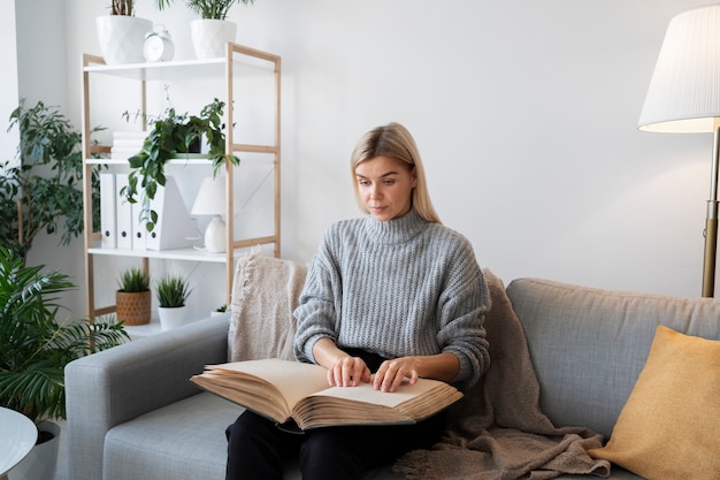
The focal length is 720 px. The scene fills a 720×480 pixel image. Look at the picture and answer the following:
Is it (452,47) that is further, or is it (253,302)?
(452,47)

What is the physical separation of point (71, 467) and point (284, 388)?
720mm

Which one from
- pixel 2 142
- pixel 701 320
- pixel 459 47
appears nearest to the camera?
pixel 701 320

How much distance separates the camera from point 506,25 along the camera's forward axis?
2389 millimetres

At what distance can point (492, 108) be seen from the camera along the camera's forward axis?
2.44 metres

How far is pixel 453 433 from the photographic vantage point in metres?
1.71

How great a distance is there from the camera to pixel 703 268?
2111 mm

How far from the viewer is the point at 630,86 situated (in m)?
2.24

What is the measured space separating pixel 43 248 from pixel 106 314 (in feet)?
1.52

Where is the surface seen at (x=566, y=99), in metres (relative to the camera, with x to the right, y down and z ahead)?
(0.66, -0.45, 2.33)

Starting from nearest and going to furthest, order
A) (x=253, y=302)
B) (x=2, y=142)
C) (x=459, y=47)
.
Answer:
(x=253, y=302) < (x=459, y=47) < (x=2, y=142)

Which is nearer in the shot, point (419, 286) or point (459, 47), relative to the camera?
point (419, 286)

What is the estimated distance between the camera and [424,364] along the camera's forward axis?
1.58 m

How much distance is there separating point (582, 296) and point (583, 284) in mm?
587

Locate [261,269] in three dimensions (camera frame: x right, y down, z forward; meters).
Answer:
(-0.29, 0.09, 2.11)

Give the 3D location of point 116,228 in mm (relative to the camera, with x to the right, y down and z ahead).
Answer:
(-978, -46, 2910)

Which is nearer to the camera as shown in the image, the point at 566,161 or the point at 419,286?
the point at 419,286

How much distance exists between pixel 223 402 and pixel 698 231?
149 cm

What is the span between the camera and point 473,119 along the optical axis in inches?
97.3

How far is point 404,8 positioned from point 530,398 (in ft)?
4.81

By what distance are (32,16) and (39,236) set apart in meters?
0.97

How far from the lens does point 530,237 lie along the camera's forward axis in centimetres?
242

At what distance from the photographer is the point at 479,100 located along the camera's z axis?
8.06 feet
